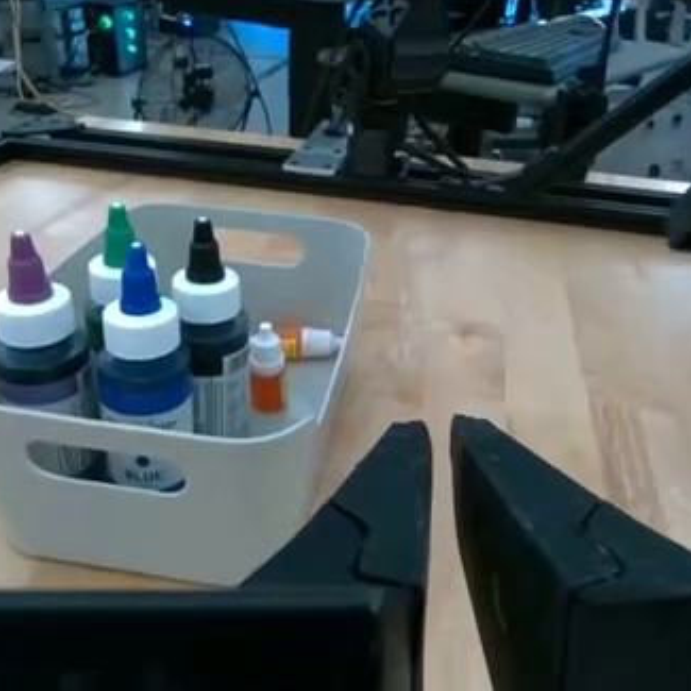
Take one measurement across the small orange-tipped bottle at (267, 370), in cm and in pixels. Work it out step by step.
Actual size ≈ 4.8 cm
Edges: (267, 324), (267, 413)
Apparent size = 413 - 324 = 89 px
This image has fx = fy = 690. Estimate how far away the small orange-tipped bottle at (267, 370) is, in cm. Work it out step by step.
Depth = focal length * actual size / apparent size = 690 * 4.8 / 89 = 37.2 cm
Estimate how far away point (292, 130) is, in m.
1.11
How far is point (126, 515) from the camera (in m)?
0.25
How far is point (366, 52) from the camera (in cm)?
59.8
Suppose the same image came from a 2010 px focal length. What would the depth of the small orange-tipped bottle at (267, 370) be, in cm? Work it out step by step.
Depth = focal length * actual size / apparent size = 2010 * 4.8 / 89 = 108.4 cm
